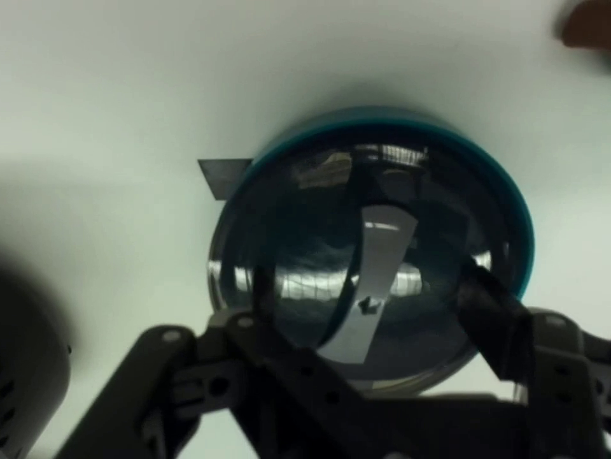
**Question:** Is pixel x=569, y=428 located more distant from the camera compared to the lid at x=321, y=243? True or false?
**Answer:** False

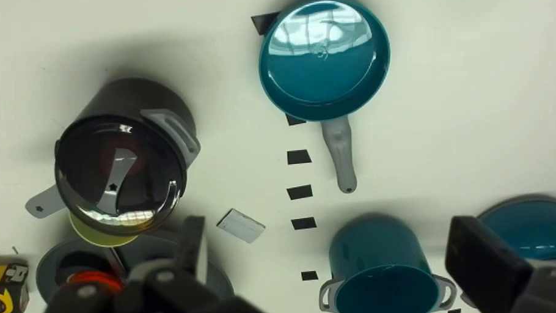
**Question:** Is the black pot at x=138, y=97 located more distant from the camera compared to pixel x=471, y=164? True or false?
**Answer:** False

